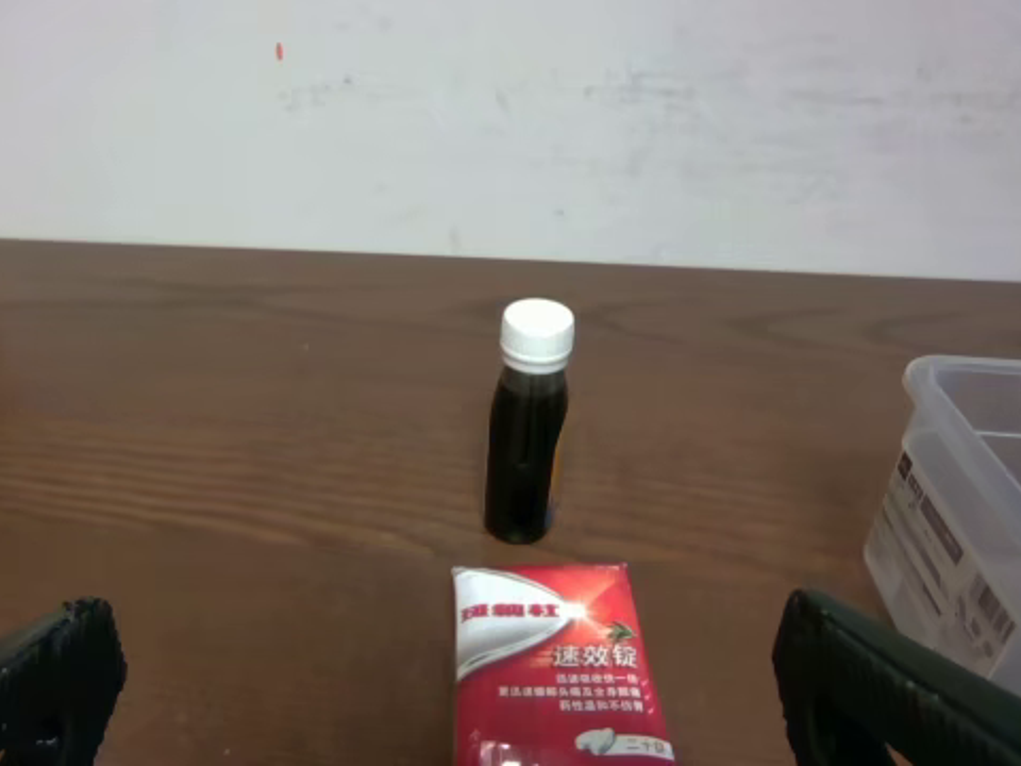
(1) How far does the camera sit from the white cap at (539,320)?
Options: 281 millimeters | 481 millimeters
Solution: 281 millimeters
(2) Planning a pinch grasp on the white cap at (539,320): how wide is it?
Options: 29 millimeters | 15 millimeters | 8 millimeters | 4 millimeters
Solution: 29 millimeters
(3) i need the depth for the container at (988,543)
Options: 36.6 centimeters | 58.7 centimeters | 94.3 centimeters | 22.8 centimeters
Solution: 22.8 centimeters
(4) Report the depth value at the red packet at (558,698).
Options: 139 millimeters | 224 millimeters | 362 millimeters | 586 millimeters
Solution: 224 millimeters
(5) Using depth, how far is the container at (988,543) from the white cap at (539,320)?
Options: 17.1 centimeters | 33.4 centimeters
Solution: 17.1 centimeters
